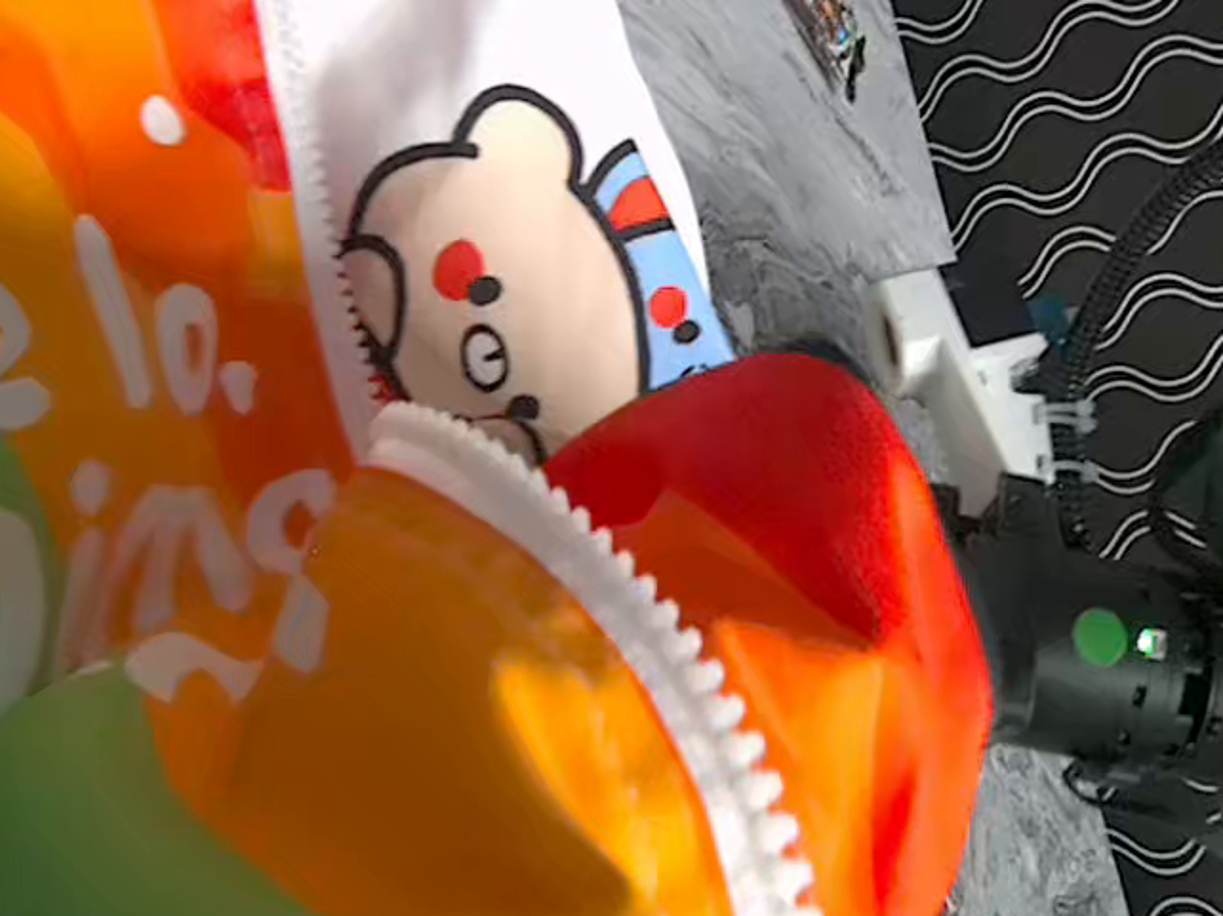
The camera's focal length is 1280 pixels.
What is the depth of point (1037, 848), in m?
0.616
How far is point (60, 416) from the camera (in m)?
0.171
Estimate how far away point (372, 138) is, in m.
0.256
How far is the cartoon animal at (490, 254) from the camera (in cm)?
25.4
